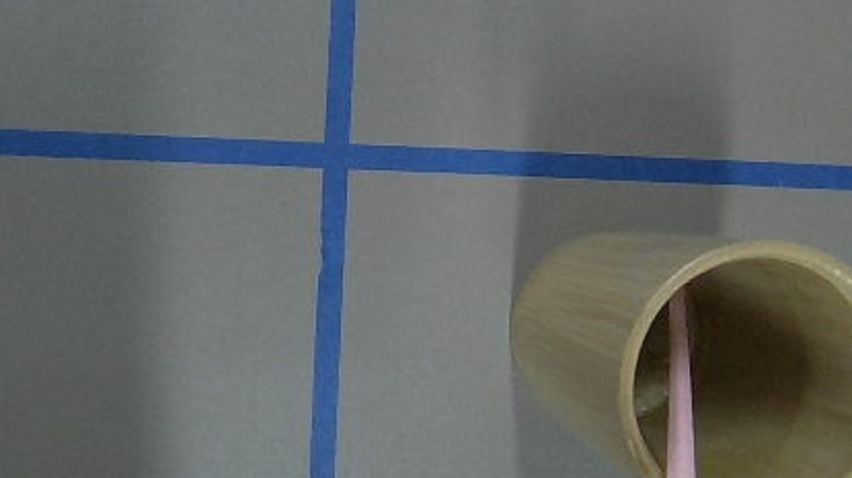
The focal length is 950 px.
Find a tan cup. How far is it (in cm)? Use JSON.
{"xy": [797, 347], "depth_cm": 30.1}
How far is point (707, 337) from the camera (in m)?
0.365
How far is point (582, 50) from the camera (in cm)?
38.1
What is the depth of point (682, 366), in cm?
30.4
